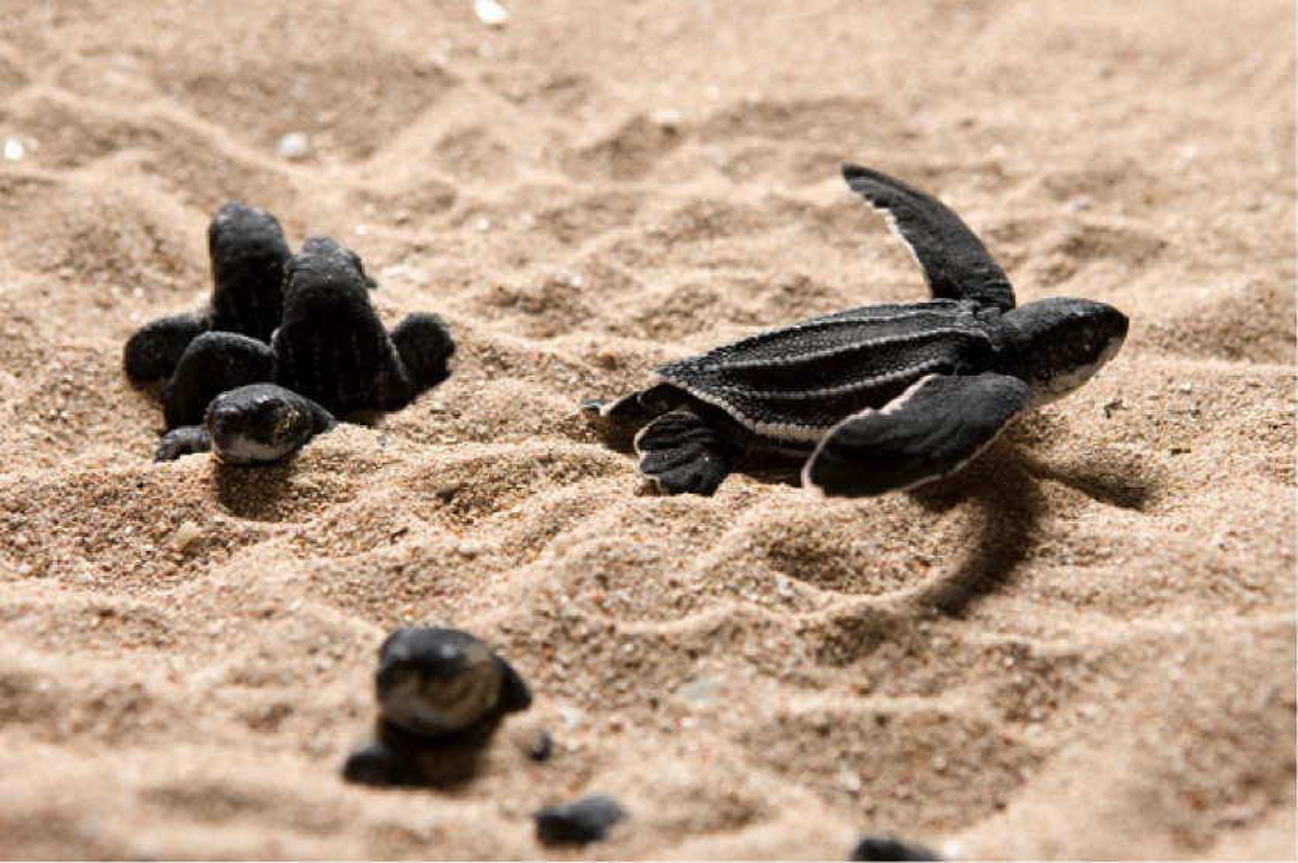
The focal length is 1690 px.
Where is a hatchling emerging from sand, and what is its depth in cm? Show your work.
Position in the image: (871, 374)
Endpoints: (610, 440), (1123, 314)
Size in pixels = sqrt((1123 - 610)^2 + (440 - 314)^2) = 528 px
Real size: about 8.0 cm
Depth = focal length * real size / size in pixels = 1690 * 8.0 / 528 = 25.6 cm
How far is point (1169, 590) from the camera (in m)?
0.223
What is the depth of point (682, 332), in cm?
29.2
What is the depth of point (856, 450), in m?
0.226
